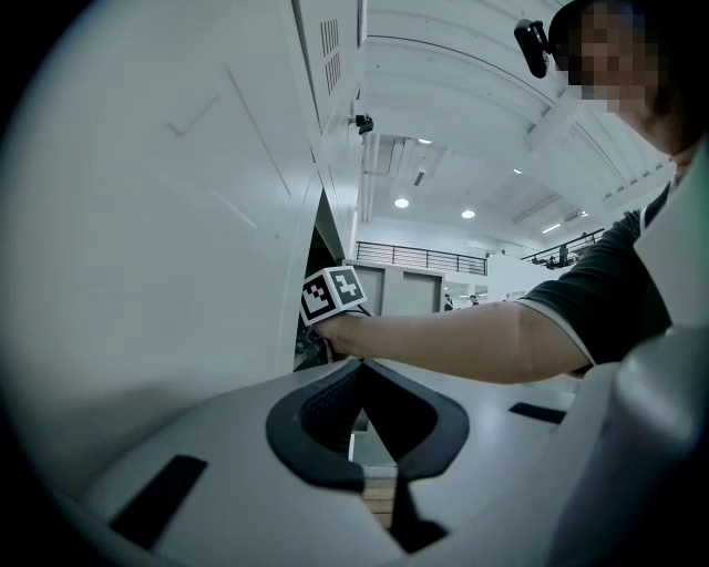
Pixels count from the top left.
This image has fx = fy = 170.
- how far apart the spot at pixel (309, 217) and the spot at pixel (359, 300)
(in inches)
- 6.0in.
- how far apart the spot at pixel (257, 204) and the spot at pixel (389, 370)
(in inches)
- 4.4in.
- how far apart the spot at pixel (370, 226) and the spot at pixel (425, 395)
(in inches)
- 250.2in.
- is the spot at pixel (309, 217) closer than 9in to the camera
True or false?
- True.
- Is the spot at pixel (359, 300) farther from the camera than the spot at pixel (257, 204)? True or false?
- True.
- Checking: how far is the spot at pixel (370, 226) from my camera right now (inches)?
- 237.7in.
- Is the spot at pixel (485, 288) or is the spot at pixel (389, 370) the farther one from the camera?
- The spot at pixel (485, 288).
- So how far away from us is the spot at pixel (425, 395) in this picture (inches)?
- 2.5in.
